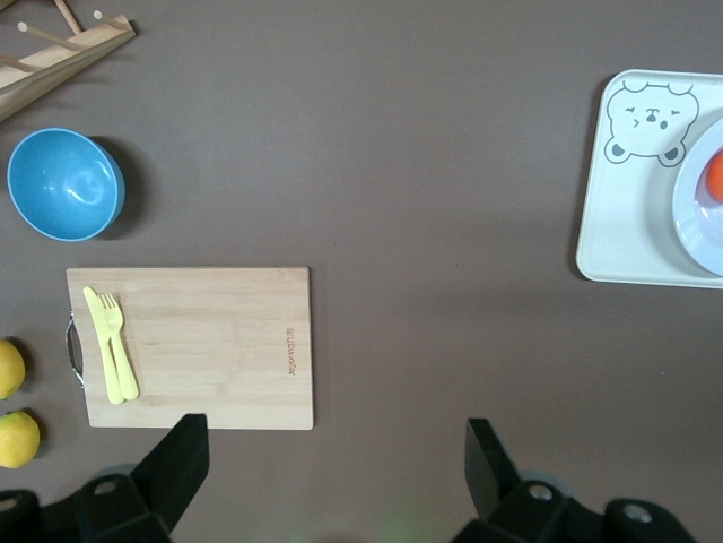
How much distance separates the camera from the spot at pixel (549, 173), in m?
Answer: 0.569
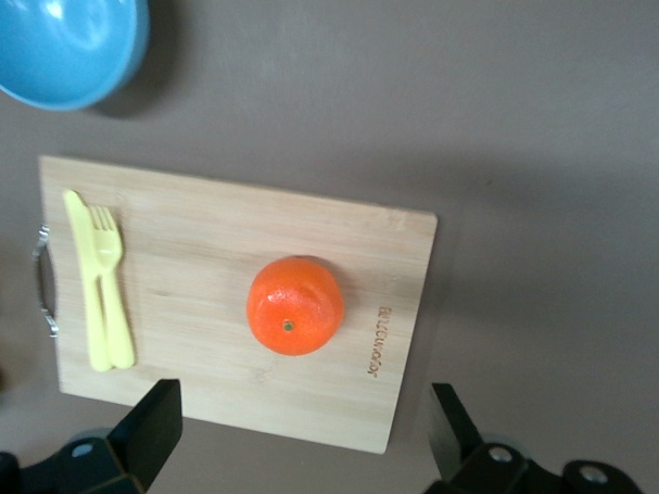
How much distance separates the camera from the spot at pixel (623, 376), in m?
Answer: 0.368
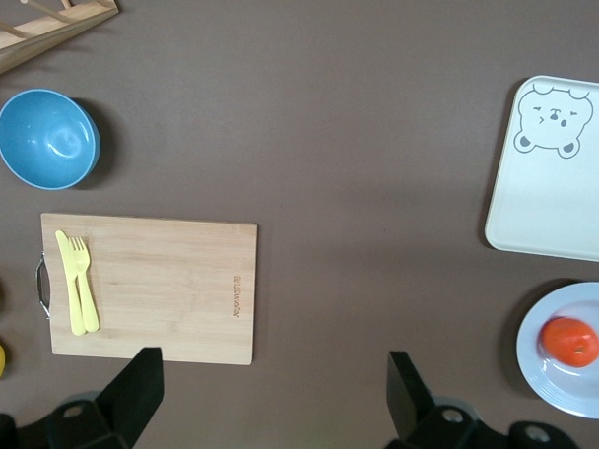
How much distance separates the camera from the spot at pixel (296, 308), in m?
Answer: 0.628
